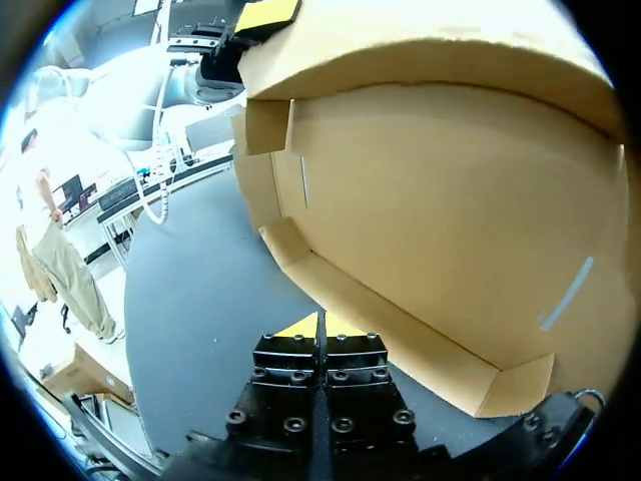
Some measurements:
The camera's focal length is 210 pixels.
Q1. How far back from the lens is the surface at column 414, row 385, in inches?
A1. About 3.5 inches.

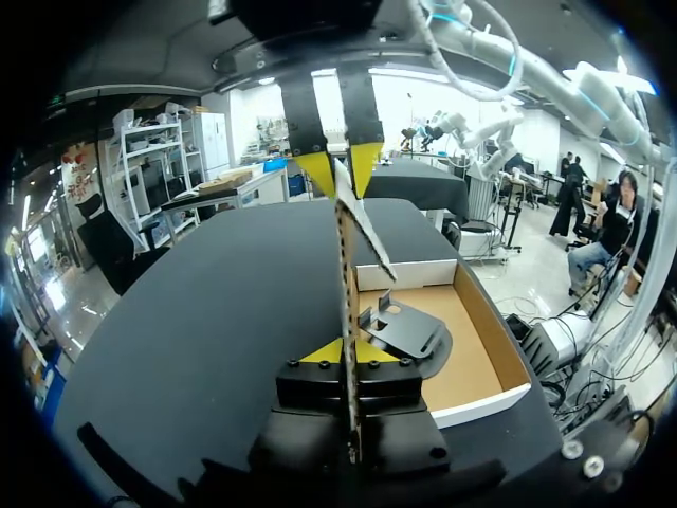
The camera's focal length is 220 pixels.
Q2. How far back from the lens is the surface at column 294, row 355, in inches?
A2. About 8.6 inches.

